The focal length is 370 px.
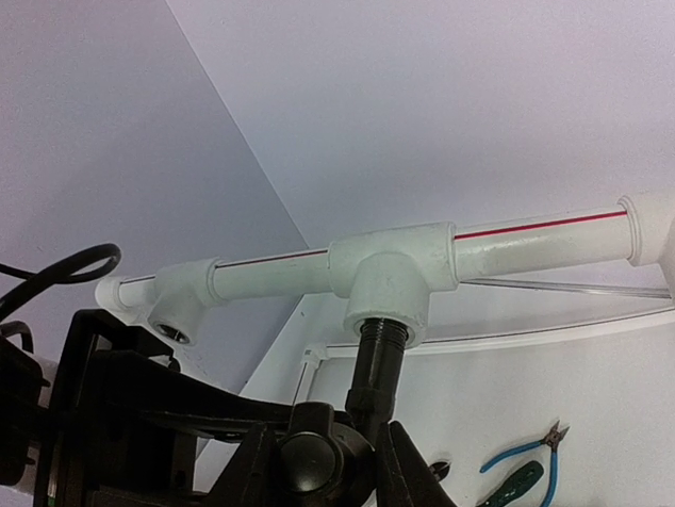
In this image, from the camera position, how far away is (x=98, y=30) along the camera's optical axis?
0.404 metres

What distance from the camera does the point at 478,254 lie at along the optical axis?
0.155 m

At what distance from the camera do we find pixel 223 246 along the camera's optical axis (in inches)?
25.27

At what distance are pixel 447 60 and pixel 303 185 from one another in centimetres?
37.1

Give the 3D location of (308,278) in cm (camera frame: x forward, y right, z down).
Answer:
(19.4, -1.6, 1.3)

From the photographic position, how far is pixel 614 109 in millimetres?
329

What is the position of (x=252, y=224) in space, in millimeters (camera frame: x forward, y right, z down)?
(696, -164, -57)

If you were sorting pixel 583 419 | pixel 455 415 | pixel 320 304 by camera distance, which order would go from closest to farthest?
pixel 583 419 < pixel 455 415 < pixel 320 304

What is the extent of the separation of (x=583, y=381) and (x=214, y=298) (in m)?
0.490

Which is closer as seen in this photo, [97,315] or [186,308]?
[97,315]

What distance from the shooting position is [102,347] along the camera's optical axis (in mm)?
118

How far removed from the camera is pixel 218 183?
2.056 ft

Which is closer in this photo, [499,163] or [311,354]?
[499,163]

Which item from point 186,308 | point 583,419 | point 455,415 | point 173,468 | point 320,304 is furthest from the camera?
point 320,304

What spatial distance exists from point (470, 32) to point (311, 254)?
351 mm

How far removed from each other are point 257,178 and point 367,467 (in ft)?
2.197

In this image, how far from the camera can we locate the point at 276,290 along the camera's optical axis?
209 mm

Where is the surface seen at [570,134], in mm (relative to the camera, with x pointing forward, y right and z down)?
(385, 297, -151)

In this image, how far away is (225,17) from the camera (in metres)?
0.478

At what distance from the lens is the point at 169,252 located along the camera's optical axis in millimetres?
554

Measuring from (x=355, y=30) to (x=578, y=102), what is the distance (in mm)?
299

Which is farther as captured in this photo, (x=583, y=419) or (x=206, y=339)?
(x=206, y=339)

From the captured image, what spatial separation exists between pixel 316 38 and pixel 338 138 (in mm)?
169
